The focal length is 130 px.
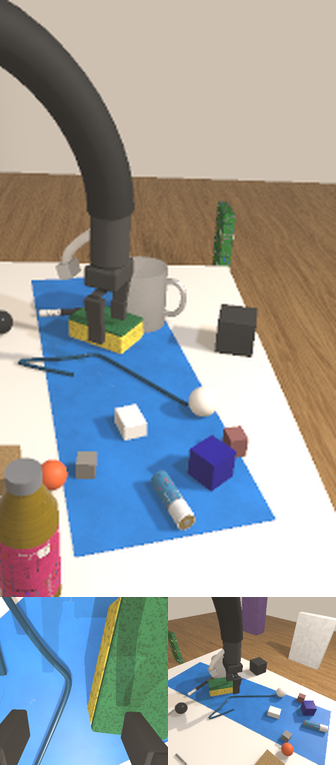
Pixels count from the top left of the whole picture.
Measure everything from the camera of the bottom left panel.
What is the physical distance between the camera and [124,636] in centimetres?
8.4

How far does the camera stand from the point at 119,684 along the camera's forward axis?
0.314ft

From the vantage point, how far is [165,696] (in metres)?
0.102

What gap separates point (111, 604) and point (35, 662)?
0.083 m

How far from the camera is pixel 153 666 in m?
0.093

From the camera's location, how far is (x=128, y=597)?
7.7 cm

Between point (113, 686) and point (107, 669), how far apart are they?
0.047ft

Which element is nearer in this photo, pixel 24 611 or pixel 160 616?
pixel 160 616

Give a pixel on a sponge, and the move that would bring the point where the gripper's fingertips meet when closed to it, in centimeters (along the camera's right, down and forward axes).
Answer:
[141, 664], offset (4.6, -4.2, 0.2)

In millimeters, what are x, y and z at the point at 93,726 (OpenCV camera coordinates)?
(8, 38, 107)

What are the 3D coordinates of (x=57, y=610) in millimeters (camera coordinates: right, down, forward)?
(-23, -60, 109)

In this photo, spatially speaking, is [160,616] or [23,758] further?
[23,758]

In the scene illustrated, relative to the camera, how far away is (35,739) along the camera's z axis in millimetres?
154

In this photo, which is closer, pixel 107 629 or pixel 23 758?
pixel 107 629

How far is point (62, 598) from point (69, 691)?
0.274 feet

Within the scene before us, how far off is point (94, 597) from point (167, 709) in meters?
0.109

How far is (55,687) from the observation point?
13.3 cm

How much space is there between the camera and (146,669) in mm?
93
